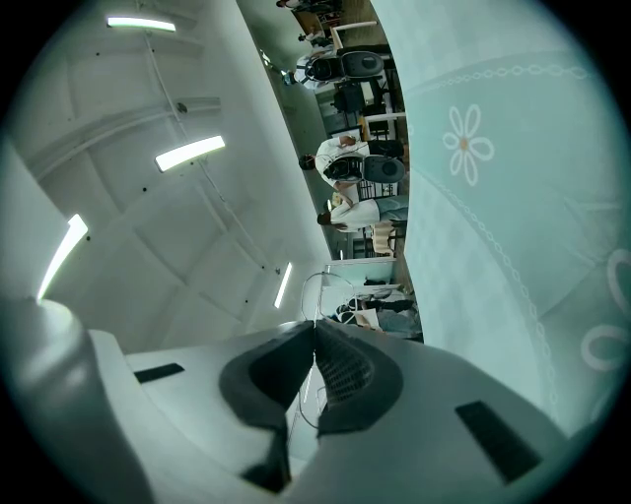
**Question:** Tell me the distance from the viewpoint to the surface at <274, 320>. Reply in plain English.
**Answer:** The surface at <274, 320> has a depth from the camera of 4044 mm.

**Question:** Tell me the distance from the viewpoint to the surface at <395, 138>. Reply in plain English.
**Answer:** The surface at <395, 138> has a depth from the camera of 2196 mm.

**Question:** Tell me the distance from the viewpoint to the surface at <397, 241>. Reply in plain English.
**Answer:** The surface at <397, 241> has a depth from the camera of 3513 mm.

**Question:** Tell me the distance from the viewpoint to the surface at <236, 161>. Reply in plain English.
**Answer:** The surface at <236, 161> has a depth from the camera of 3065 mm.

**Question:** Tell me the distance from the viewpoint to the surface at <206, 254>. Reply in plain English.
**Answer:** The surface at <206, 254> has a depth from the camera of 2571 mm.

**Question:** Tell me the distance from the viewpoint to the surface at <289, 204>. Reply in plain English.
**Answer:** The surface at <289, 204> has a depth from the camera of 3782 mm.

